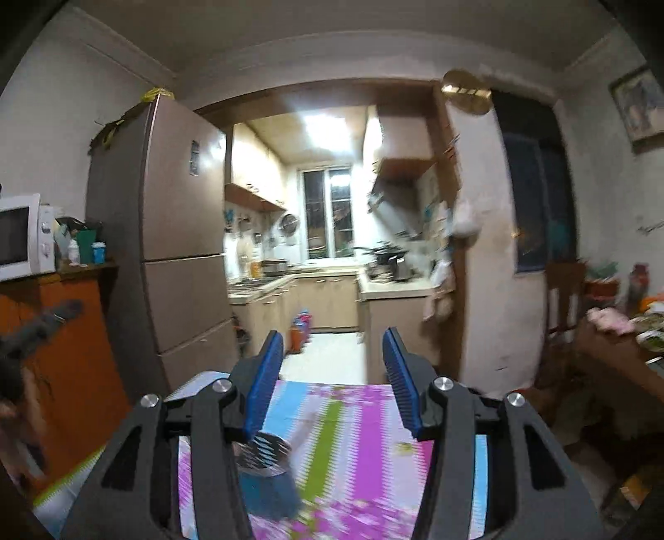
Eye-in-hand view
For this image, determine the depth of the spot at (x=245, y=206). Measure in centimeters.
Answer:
Roughly 279.4 cm.
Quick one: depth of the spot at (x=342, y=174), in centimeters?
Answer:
Roughly 349.0 cm.
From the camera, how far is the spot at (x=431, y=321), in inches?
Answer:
Roughly 63.3 in.
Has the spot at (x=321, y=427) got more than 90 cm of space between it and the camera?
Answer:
No.
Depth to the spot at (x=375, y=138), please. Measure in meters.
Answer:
Roughly 1.717 m.
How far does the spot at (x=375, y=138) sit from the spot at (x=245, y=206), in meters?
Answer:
Roughly 1.738 m.
